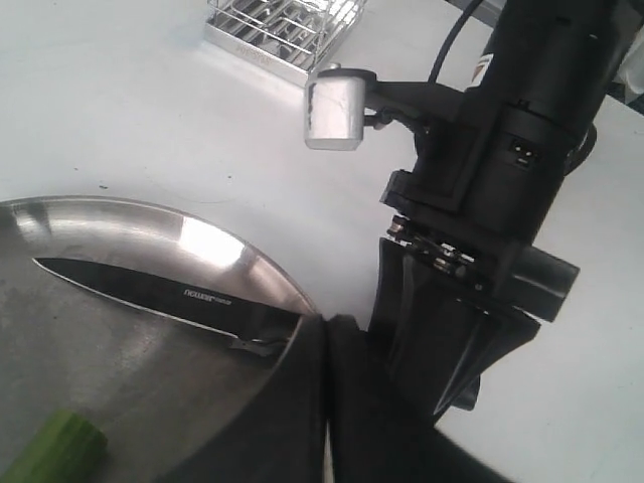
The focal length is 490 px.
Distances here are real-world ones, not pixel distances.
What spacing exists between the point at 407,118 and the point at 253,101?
0.206 metres

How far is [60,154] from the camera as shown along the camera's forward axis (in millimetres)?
304

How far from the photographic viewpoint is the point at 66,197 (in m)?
0.267

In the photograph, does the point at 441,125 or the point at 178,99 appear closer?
the point at 441,125

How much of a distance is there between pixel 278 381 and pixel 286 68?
353 millimetres

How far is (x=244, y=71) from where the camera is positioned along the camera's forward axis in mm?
405

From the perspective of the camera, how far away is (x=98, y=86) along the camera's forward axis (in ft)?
1.151

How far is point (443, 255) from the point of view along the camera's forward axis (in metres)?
0.186

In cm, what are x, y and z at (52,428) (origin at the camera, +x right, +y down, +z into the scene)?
(-10.3, 8.1, 19.3)

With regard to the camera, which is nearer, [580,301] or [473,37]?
[580,301]

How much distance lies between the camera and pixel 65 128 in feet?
1.044

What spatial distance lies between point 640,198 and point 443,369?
0.367 m

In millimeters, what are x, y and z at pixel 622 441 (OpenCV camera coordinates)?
(167, 123, 276)

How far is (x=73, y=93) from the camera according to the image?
0.340 metres

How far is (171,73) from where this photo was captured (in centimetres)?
38.0

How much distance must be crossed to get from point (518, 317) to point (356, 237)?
0.527 ft

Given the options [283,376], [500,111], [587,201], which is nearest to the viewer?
[283,376]

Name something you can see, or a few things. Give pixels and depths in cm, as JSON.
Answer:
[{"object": "blade", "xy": [152, 292], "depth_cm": 25.3}, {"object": "plate", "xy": [122, 222], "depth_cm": 27.6}, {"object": "cut green chili", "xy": [55, 454], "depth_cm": 18.7}]
